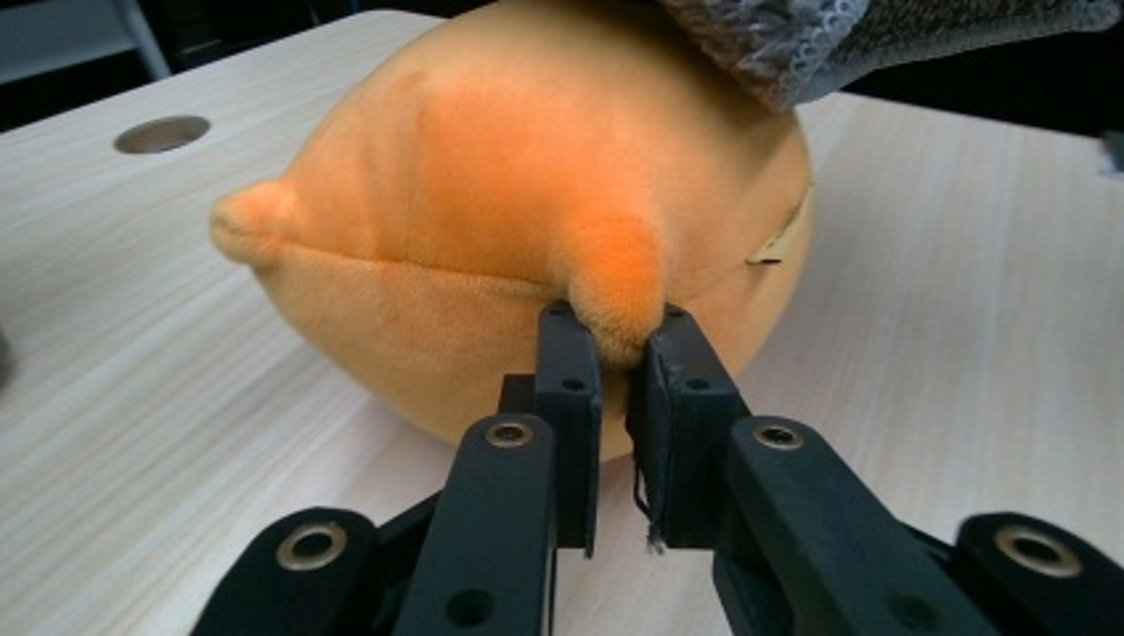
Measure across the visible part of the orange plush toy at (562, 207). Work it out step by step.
Actual span ≈ 9.8 cm
Endpoints: (371, 391), (709, 67)
Apparent span = √((709 - 371)² + (391 - 67)²) = 468 px
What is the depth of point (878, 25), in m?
0.133
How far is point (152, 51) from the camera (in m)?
1.573
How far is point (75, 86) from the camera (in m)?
1.606
